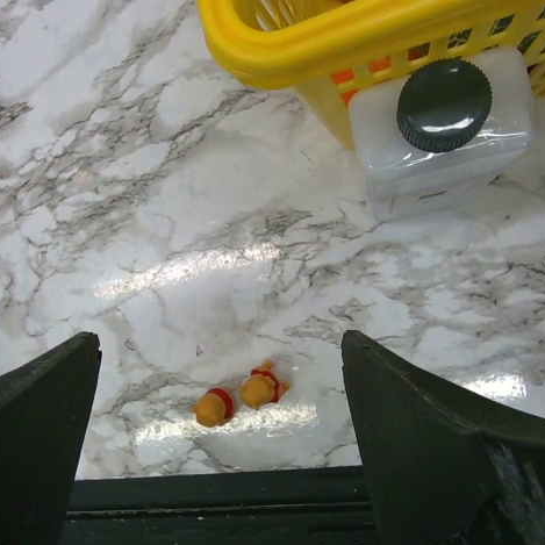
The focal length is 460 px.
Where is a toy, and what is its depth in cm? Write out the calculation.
Pixel: (263, 388)
Endpoints: (243, 401), (276, 378)
Size in pixels = sqrt((276 - 243)**2 + (401 - 378)**2) = 40 px
Physical size ~ 3.2 cm
Distance from the camera = focal length * physical size / size in pixels = 460 * 3.2 / 40 = 36.8 cm
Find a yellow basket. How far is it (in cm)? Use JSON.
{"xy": [330, 49], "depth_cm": 13.7}
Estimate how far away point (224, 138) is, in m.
0.400
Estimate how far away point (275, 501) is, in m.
0.389
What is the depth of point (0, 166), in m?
0.474
